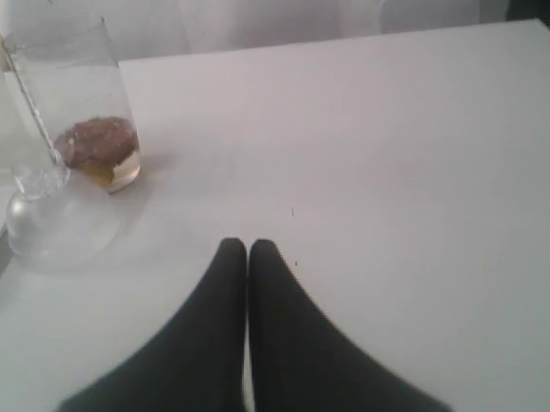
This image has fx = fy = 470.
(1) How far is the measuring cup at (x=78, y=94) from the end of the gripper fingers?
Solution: The fingertips are 33.5 cm from the measuring cup at (x=78, y=94).
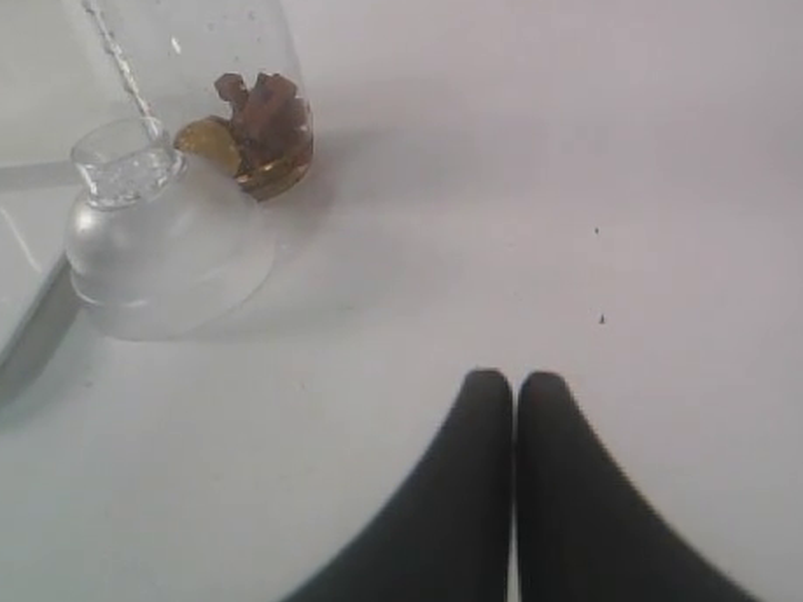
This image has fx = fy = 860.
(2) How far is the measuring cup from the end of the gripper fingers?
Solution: The fingertips are 33.4 cm from the measuring cup.
